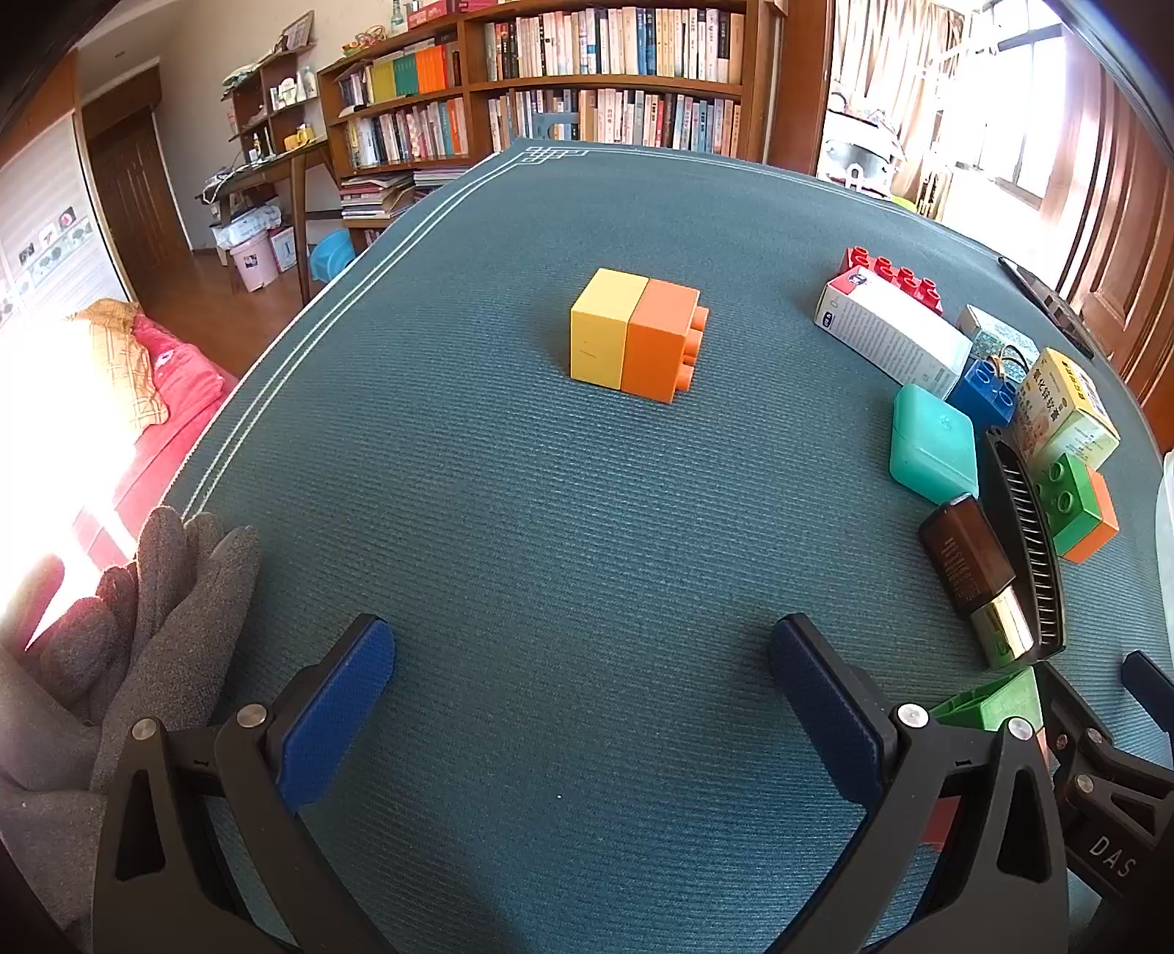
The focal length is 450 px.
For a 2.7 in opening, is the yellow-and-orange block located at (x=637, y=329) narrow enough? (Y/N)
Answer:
Y
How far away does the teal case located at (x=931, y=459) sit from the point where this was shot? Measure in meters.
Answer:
about 0.123 m
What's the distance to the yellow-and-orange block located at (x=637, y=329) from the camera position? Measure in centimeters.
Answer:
about 14.0 cm
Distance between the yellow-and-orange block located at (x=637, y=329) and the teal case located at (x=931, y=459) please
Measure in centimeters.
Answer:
about 11.3 cm
